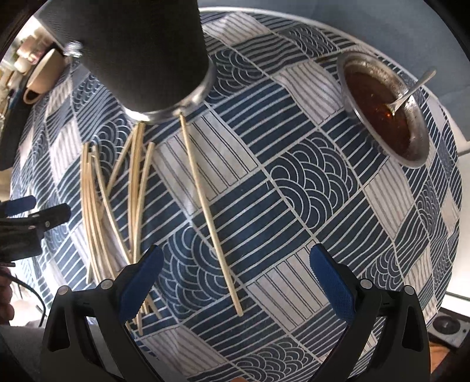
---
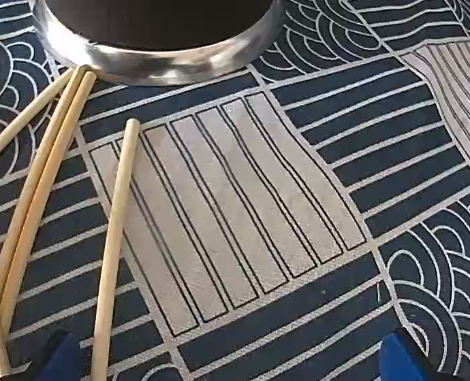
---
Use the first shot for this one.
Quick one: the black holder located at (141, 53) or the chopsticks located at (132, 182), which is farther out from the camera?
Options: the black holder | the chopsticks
the chopsticks
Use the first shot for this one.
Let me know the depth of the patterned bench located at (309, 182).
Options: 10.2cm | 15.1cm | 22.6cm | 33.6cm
15.1cm
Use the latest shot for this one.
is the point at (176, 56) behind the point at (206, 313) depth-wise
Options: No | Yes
Yes
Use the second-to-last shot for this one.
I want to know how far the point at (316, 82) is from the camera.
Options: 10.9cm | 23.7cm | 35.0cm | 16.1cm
16.1cm
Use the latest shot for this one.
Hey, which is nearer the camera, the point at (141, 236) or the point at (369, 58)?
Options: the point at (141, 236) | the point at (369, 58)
the point at (141, 236)
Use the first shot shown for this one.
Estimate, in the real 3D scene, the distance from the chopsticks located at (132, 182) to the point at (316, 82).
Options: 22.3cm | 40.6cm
22.3cm
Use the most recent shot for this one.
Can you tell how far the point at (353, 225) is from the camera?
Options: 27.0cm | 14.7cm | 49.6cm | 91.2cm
14.7cm
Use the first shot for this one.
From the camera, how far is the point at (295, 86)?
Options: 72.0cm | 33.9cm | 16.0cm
16.0cm
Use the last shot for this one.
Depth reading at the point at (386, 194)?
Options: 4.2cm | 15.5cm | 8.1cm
15.5cm
